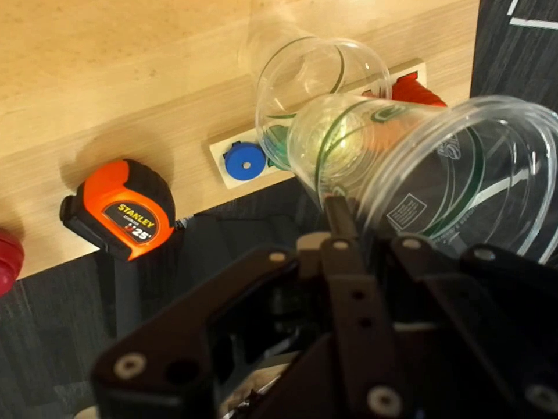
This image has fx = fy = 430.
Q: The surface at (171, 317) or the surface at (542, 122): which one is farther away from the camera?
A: surface at (542, 122)
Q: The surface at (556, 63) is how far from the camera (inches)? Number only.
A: 61.2
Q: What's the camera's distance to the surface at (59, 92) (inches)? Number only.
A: 12.6
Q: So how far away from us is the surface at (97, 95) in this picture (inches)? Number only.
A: 13.0
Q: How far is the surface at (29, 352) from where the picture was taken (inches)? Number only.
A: 67.4
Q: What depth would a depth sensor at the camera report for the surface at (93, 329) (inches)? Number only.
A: 67.9
